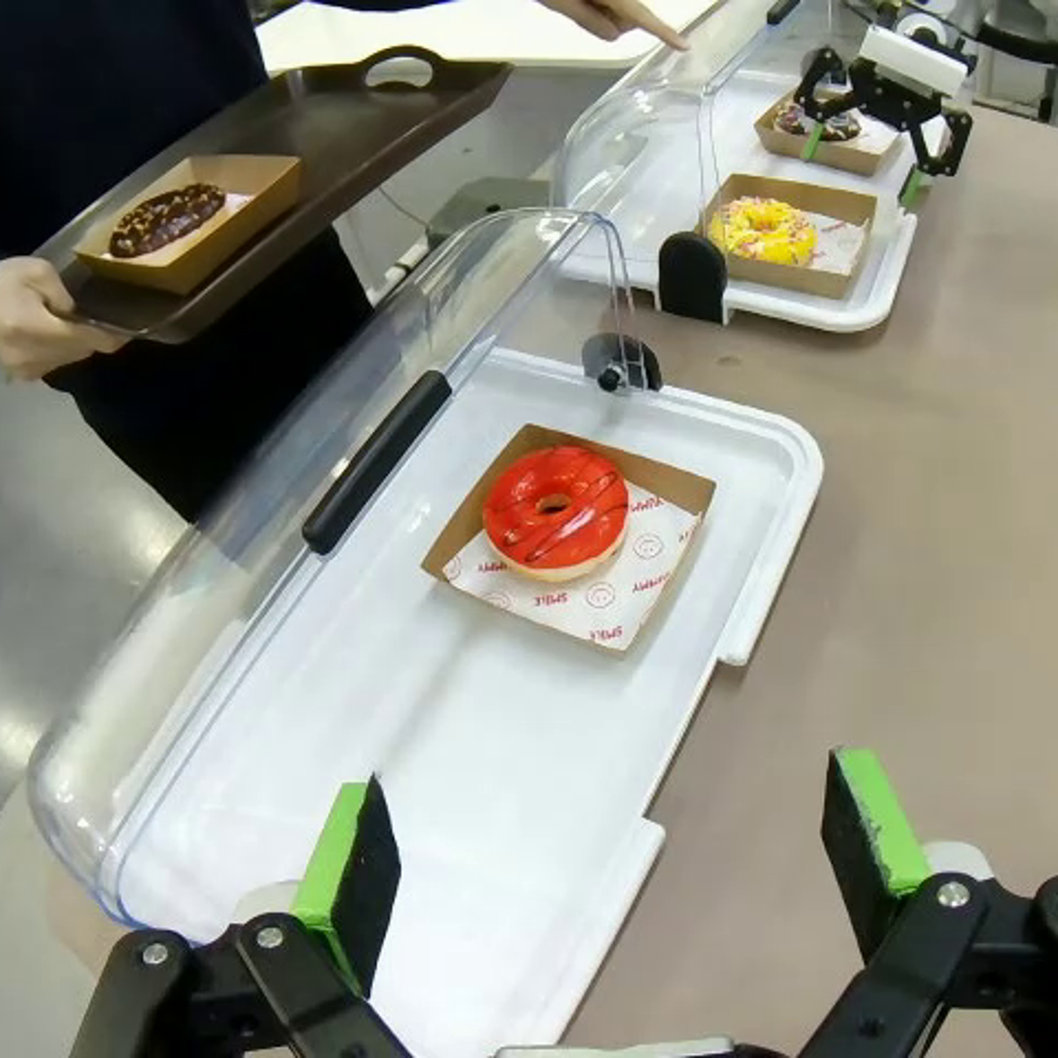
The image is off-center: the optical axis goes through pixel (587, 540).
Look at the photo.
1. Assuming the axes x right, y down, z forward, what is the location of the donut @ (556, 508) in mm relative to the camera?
(-18, -20, 495)
